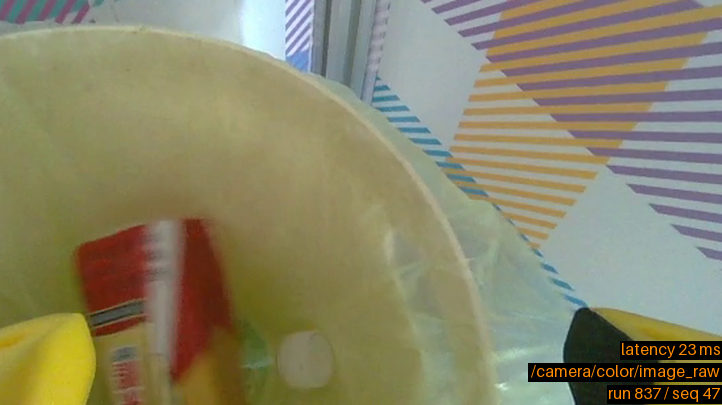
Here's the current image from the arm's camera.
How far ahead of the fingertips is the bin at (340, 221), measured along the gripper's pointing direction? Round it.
12 centimetres ahead.
